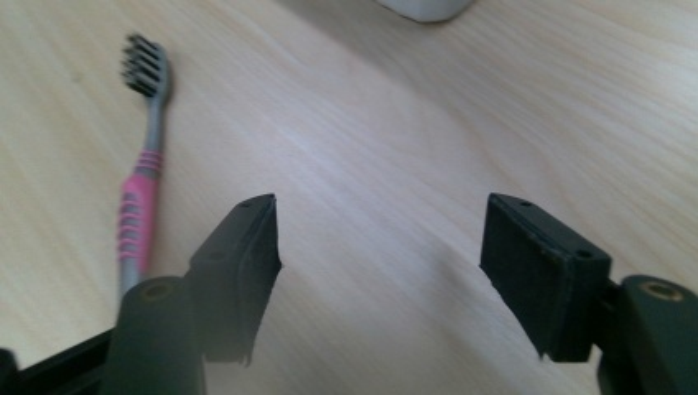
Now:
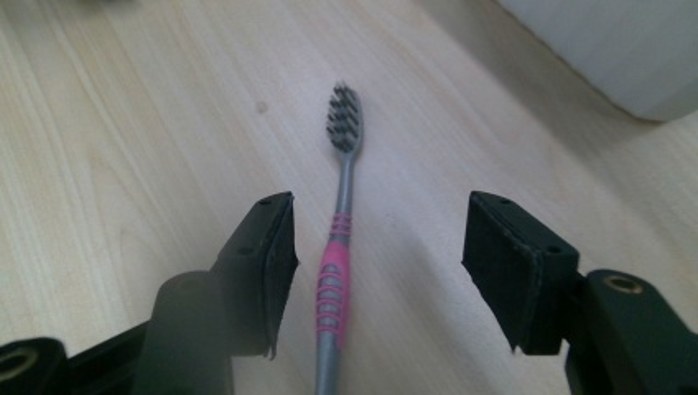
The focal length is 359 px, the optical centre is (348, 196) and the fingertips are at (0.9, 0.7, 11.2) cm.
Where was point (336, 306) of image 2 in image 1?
[139, 233]
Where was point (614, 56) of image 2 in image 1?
out of view
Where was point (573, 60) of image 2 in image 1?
out of view
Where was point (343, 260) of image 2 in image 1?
[146, 189]
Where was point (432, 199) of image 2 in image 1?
[240, 125]
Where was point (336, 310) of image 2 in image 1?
[139, 237]
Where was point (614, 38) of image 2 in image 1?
out of view
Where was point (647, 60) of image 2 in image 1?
out of view
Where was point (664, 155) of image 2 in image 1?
[450, 49]
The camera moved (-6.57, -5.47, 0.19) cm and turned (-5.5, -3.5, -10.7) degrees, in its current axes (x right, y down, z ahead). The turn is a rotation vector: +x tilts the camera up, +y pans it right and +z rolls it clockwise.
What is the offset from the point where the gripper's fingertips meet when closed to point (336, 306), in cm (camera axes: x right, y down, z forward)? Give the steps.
In image 1: (139, 233)
Lens distortion: small
Corrected for the turn = (139, 233) rotated by (5.5, 3.5, 10.7) degrees = (167, 162)
Parallax in x = 167 - 336 = -169 px
Pixels from centre = 167 - 348 = -181 px
Depth = (focal length * move right - pixels from centre * move ahead) / parallax = (359 * (-6.57) - (-181) * 0.19) / (-169) = (-2358.63 - (-34.39)) / (-169) = -2324.24 / (-169) = 13.8 cm
Right of the camera = (x - centre x) * depth / focal length = (336 - 348) * 13.8 / 359 = -0.5 cm
Down from the camera = (y - centre y) * depth / focal length = (306 - 196) * 13.8 / 359 = 4.2 cm
Offset = (right, down, depth) - fingertips = (-0.5, 4.2, 13.8) - (0.9, 0.7, 11.2) = (-1.4, 3.5, 2.6) cm
Between the fingers? no
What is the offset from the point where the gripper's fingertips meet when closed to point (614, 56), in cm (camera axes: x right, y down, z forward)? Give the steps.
In image 1: out of view, so can't triangulate
Depth by eye ≈ 14.2 cm
Right of the camera ≈ 10.7 cm
Down from the camera ≈ -5.6 cm
Offset = (right, down, depth) - fingertips = (10.7, -5.6, 14.2) - (0.9, 0.7, 11.2) = (9.8, -6.3, 3.0) cm
Between the fingers? no
